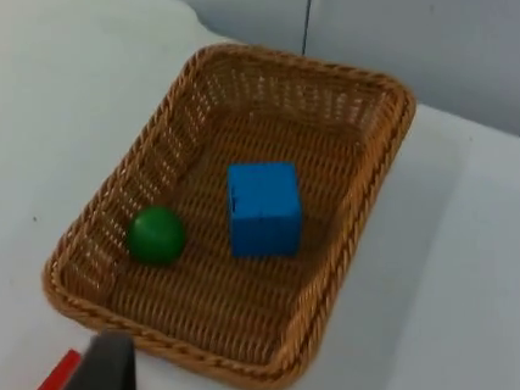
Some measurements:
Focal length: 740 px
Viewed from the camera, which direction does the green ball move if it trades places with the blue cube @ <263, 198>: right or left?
Right
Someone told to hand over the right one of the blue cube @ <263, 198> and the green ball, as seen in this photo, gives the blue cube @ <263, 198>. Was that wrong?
No
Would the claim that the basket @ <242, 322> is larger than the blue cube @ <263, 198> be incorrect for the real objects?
No
